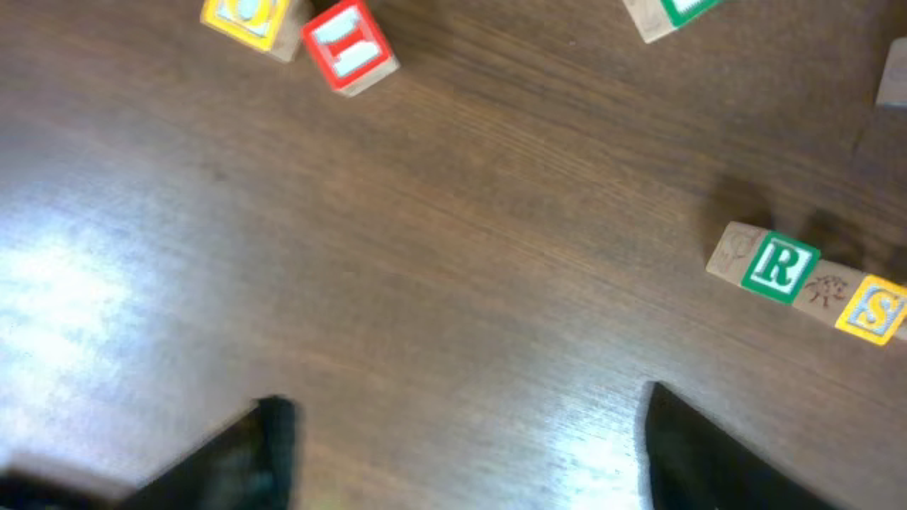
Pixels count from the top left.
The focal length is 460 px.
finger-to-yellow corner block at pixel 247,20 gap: 0.19 metres
